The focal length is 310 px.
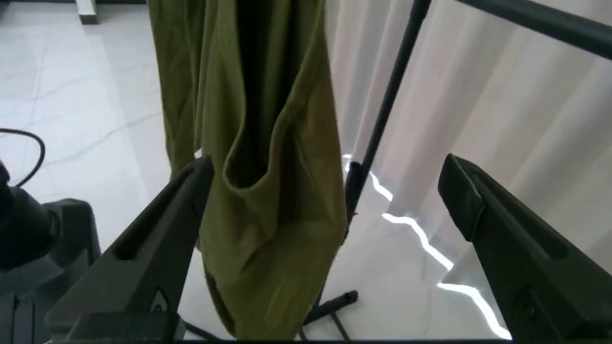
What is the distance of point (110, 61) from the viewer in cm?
233.1

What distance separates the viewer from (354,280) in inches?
49.76

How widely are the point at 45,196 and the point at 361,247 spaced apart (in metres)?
1.449

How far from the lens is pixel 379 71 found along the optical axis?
1435 mm

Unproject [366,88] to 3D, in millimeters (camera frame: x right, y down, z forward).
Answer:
(303, -406, 1540)

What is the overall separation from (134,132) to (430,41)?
1600 millimetres

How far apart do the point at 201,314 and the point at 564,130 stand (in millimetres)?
1293

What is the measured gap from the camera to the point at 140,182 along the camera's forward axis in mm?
1500

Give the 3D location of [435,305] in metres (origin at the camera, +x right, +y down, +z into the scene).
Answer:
(0.518, 0.541, 1.225)

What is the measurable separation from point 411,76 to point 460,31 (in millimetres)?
274

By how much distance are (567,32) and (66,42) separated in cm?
327.0

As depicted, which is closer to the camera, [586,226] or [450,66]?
[586,226]

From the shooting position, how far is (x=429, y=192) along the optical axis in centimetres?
139.4

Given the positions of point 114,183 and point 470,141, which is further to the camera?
point 114,183

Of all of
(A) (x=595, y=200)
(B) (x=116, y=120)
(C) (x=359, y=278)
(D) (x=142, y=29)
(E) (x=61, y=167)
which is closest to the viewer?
(A) (x=595, y=200)

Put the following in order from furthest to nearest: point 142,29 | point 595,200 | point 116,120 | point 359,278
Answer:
point 142,29 → point 116,120 → point 359,278 → point 595,200

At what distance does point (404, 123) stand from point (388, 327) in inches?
33.64

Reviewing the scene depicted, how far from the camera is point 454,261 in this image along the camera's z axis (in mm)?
1296

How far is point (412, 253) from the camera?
4.580 ft

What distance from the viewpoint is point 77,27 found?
273.3 centimetres

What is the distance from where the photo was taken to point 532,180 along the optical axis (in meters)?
0.955

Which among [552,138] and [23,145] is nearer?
[552,138]

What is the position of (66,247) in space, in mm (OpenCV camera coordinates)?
(-315, 103, 400)
